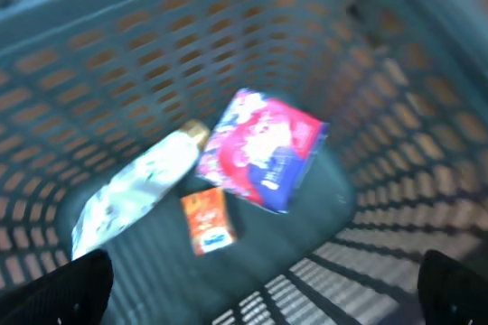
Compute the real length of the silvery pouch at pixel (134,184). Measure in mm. About 207 mm
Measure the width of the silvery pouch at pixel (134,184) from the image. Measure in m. About 0.058 m
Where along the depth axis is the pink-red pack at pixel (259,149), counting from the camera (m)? About 0.353 m
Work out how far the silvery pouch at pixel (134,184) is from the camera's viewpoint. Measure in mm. About 344 mm
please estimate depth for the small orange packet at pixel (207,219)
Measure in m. About 0.359 m
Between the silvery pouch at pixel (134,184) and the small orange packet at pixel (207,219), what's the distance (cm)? About 9.6 cm
